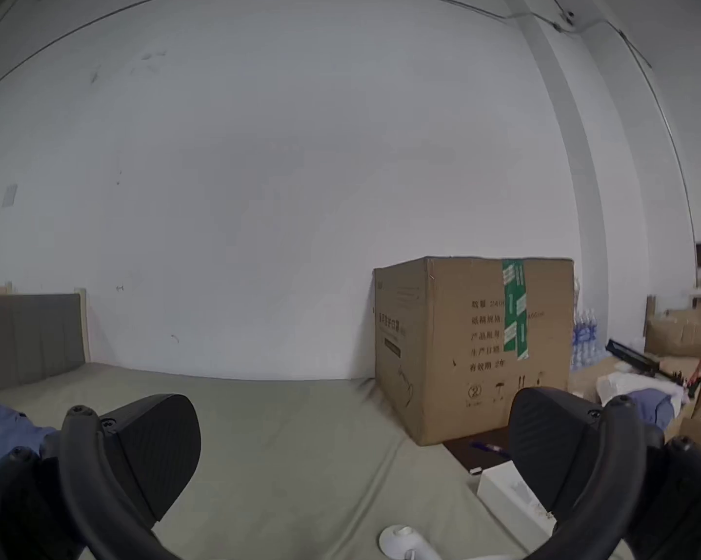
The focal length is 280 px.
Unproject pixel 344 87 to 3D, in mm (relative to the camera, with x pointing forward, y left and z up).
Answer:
(1245, 31, 1020)

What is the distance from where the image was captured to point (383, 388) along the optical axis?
3.466ft

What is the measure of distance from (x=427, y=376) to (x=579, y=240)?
169.5 centimetres

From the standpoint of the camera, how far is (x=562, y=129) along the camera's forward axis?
1.490m

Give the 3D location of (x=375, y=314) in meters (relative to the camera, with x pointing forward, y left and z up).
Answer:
(1.229, -0.111, -0.153)

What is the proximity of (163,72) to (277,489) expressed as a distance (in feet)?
6.686

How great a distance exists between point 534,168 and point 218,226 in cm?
184.6

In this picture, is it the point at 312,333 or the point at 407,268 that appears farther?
the point at 312,333

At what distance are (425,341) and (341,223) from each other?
74.6cm

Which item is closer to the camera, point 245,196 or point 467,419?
point 467,419

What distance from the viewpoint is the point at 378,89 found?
50.00 inches

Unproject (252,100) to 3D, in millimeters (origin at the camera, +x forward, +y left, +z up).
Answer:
(1178, 511, 921)

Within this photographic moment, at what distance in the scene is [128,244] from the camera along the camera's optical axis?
3.551 feet

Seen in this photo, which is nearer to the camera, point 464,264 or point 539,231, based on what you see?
point 464,264

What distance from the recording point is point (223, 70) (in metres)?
1.155

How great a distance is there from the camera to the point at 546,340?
0.677m

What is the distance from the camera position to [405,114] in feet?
4.218

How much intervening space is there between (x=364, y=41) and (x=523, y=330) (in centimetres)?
175.4

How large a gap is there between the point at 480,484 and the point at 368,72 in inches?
70.37

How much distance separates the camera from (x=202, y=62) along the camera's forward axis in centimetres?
113.6

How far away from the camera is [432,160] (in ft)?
4.268
